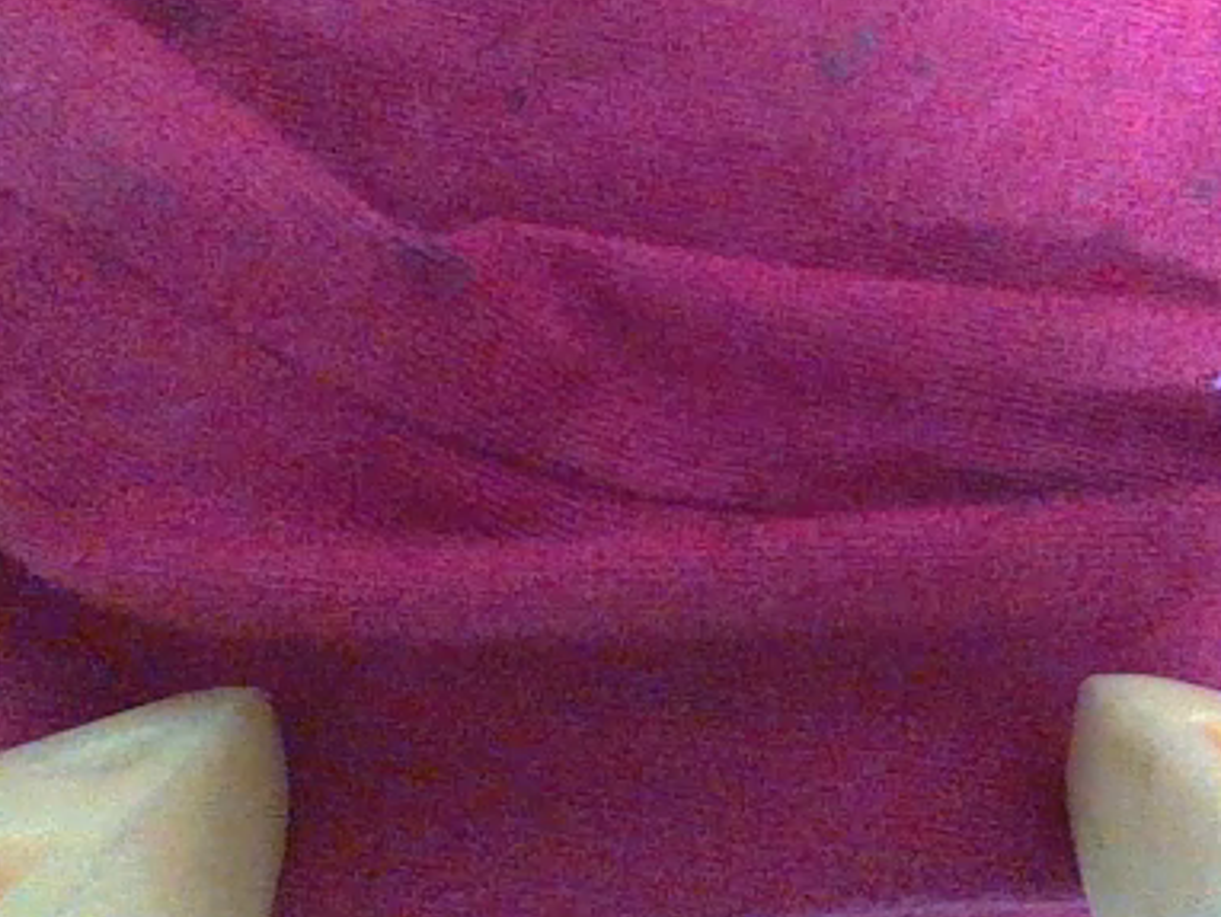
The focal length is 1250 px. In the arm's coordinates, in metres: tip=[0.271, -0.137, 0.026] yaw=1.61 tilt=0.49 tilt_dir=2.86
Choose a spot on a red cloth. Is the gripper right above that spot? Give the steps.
Red cloth: at (660, 167)
Going straight down, the gripper lands at: (666, 717)
Gap right in the picture ≈ 0.002 m
Gap up in the picture ≈ 0.044 m
Picture right, in the arm's axes = (cos(yaw), sin(yaw)) = (cos(1.61), sin(1.61)) = (-0.039, 0.999)
Picture up, in the arm's axes = (-sin(yaw), cos(yaw)) = (-0.999, -0.039)
Move = gap right × picture right + gap up × picture up = 0.002 × (-0.039, 0.999) + 0.044 × (-0.999, -0.039) = (-0.044, 0.000) m
Target = tip + move = (0.271, -0.137) + (-0.044, 0.000) = (0.227, -0.137) m
Length of the move = √((-0.044)² + 0.000²) = 0.044 m
Lined up (within 0.02 m)? 0.044 ≥ 0.02, so no
